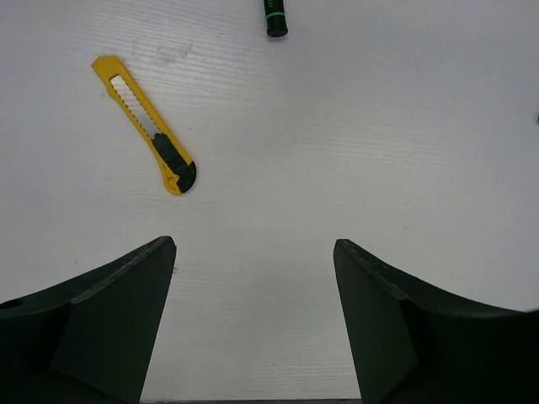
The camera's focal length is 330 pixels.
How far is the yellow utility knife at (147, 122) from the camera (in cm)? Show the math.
True size ≈ 12.7 cm
Edges: (107, 55), (188, 189)
Apparent size = √((188 − 107)² + (189 − 55)²) = 157 px
Distance = focal length × true size / apparent size = 330 × 12.7 / 157 = 26.7 cm
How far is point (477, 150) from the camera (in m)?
0.328
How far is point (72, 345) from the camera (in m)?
0.072
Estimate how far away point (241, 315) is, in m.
0.322
